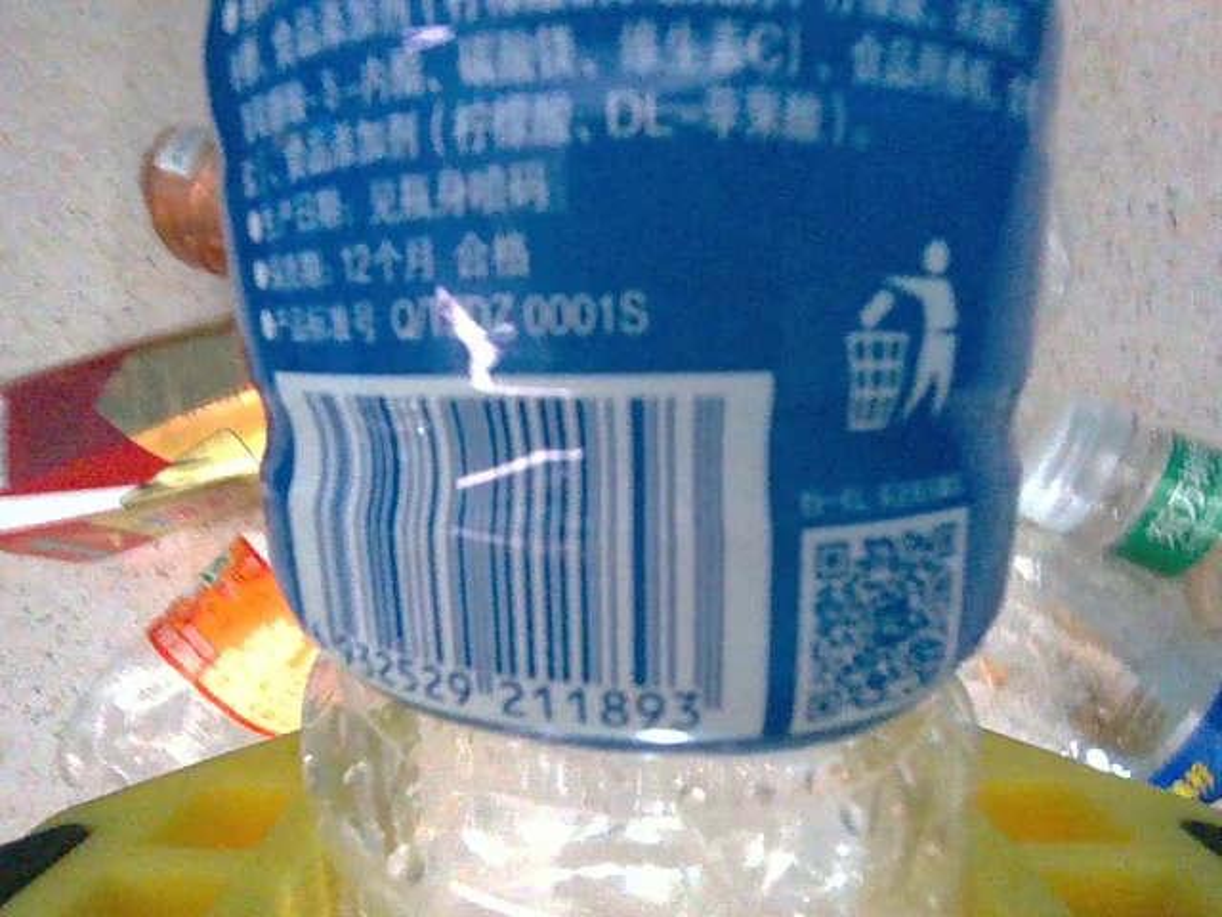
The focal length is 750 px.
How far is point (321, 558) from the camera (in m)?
0.063
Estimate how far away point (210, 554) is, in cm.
30.0
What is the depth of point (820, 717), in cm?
6.1
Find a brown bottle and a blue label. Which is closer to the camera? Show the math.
Brown bottle: at (180, 172), depth ≈ 27.4 cm
Blue label: at (638, 297), depth ≈ 5.3 cm
Compare the depths: 5.3 < 27.4
Answer: blue label
